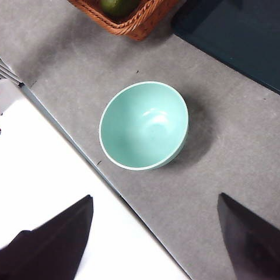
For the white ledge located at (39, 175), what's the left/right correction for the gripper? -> Around 18.6 cm left.
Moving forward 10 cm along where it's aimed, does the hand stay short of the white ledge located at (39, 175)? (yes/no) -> Yes.
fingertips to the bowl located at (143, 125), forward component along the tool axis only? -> 26.0 cm from the fingertips.
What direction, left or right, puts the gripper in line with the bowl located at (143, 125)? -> Looks like left.
